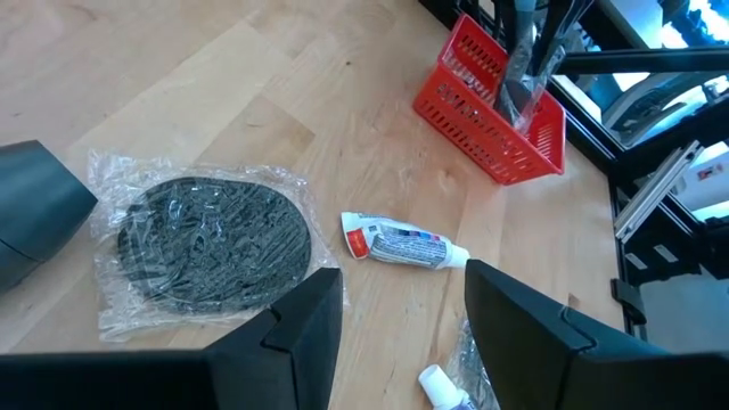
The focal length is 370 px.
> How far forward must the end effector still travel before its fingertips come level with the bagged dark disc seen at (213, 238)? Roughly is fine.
approx. 8 cm
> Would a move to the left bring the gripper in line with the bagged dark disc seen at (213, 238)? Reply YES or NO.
YES
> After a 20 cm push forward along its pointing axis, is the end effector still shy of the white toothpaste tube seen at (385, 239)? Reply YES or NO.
NO
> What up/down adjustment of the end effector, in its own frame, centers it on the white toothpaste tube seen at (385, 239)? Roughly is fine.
5 cm down
